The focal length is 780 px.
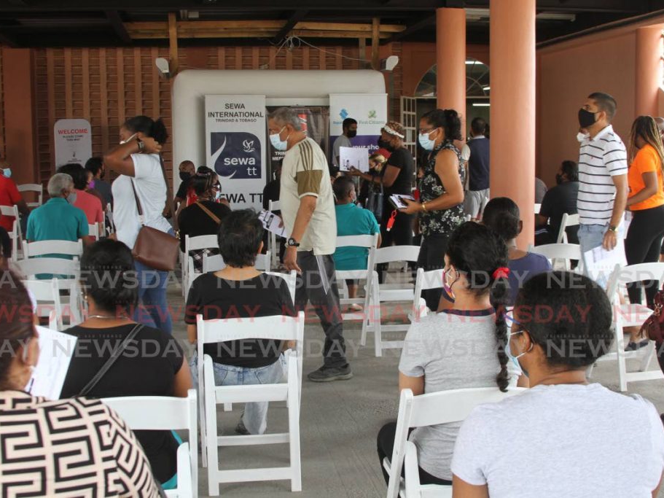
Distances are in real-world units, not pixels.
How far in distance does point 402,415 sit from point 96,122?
507 inches

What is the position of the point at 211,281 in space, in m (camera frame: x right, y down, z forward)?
(-0.55, 0.15, 3.55)

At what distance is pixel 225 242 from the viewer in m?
3.58

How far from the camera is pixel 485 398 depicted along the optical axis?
2.10 m

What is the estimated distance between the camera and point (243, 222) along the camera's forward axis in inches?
144

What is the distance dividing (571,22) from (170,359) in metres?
12.5

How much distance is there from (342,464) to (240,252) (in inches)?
42.1

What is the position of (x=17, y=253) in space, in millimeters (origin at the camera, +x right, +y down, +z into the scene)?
(-3227, 45, 7953)

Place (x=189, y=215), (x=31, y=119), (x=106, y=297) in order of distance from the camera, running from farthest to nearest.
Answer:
(x=31, y=119)
(x=189, y=215)
(x=106, y=297)

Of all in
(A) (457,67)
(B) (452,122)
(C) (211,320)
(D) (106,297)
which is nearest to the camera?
(D) (106,297)

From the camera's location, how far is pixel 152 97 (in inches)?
553

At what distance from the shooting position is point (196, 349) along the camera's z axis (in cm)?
403

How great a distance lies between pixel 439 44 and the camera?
11.1 meters

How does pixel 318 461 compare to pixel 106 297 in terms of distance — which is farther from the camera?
pixel 318 461

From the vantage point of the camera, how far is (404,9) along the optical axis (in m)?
11.1

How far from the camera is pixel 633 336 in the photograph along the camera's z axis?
17.2ft

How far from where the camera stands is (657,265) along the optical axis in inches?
180

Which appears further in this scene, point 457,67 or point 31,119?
point 31,119

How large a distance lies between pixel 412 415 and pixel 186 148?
9.98 meters

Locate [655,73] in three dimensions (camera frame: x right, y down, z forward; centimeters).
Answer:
(477, -259, 1157)

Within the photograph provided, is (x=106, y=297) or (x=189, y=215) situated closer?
(x=106, y=297)

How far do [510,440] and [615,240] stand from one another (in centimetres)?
377

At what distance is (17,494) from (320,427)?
286 centimetres
